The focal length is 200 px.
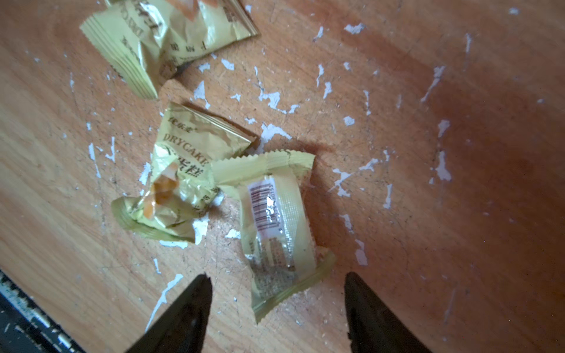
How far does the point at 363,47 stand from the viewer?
0.115 metres

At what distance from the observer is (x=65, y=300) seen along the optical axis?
141mm

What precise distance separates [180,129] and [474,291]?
0.184 metres

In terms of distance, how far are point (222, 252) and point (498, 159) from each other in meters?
0.167

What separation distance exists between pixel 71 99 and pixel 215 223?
129 millimetres

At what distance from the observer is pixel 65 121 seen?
0.452 ft

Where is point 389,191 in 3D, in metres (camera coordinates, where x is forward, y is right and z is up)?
(0.115, 0.066, -0.011)

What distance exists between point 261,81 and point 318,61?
3.6 centimetres

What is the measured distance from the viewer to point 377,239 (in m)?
0.116

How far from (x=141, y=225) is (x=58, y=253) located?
9.4 centimetres

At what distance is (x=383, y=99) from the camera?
0.377ft

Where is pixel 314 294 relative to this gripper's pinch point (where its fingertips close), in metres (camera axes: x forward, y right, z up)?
(0.026, 0.022, -0.019)

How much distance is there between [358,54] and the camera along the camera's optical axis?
0.116 metres

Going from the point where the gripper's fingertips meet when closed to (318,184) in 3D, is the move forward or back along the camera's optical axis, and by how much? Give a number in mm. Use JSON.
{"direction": "forward", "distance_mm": 24}

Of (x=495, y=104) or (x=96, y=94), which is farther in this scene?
(x=96, y=94)

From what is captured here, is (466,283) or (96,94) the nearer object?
(466,283)

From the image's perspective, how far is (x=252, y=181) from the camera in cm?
10.0

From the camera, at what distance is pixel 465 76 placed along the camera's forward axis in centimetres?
11.0

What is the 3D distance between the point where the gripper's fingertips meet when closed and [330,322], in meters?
0.053

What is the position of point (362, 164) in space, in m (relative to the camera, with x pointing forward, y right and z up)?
(0.117, 0.050, 0.005)

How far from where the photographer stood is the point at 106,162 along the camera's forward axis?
0.135 meters

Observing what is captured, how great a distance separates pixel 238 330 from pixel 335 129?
0.435 ft

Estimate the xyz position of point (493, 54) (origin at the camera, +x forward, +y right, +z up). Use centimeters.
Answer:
(10.8, 11.9, 6.0)

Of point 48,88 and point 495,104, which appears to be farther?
point 48,88

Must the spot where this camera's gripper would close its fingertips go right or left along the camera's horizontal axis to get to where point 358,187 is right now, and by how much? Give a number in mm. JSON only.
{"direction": "right", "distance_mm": 48}
